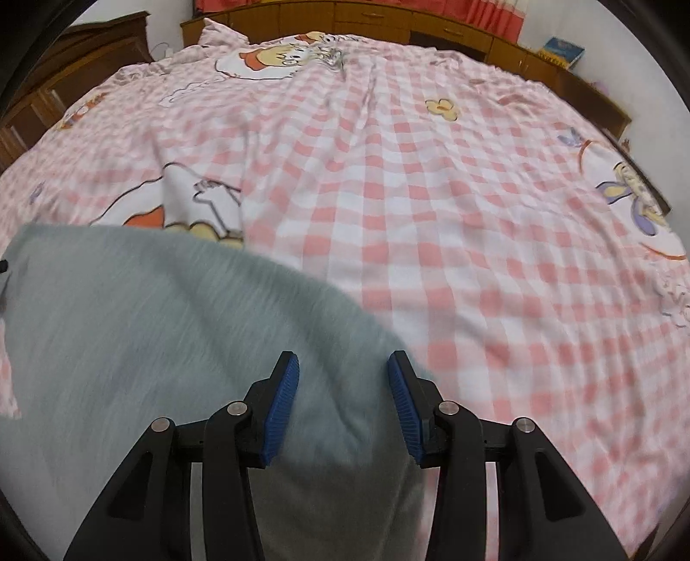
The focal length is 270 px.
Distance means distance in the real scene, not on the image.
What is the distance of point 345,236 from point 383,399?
106mm

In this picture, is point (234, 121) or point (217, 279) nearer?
point (217, 279)

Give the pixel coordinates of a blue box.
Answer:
(563, 50)

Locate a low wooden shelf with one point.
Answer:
(431, 26)

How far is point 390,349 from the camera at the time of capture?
122 millimetres

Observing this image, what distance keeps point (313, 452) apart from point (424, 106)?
14.73 inches

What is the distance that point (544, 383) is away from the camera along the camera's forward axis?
0.13 metres

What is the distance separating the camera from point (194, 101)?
0.839ft

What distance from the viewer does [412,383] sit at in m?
0.09

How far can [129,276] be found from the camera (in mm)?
148

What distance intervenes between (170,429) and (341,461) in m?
0.08

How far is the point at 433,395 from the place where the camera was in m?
0.09

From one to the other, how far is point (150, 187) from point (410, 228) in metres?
0.25

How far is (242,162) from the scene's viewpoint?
198 mm

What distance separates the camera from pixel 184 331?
0.459 ft

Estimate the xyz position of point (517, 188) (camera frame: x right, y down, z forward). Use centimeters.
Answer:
(17.5, -10.3, 21.5)

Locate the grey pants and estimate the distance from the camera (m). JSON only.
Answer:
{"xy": [151, 327], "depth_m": 0.134}

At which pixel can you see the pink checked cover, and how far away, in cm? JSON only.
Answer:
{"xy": [431, 215], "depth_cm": 18.6}

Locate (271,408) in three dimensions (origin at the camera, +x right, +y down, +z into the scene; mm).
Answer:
(-24, 38, 78)

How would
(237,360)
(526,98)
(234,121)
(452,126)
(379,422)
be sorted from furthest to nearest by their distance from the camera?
(526,98) > (452,126) > (234,121) > (237,360) > (379,422)
